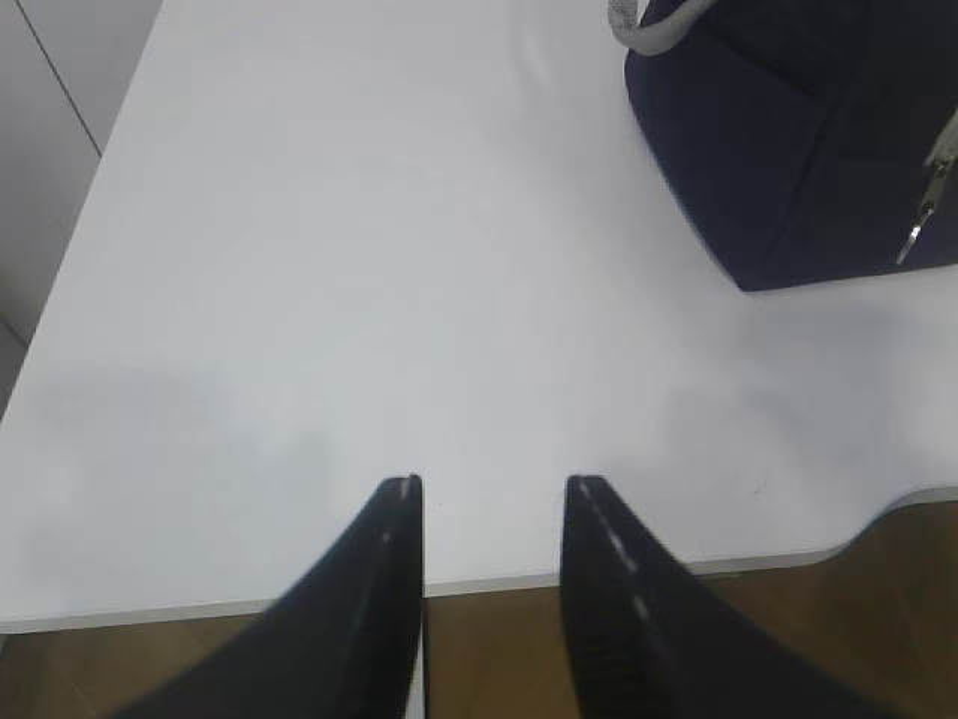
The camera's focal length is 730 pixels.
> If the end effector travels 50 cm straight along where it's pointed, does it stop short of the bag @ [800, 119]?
no
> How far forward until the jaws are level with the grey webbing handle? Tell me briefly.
Approximately 31.1 cm.
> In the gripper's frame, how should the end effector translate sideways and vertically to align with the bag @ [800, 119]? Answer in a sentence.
It's 14.5 cm to the right and 4.3 cm up.
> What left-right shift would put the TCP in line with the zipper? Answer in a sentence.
That's 21.5 cm to the right.
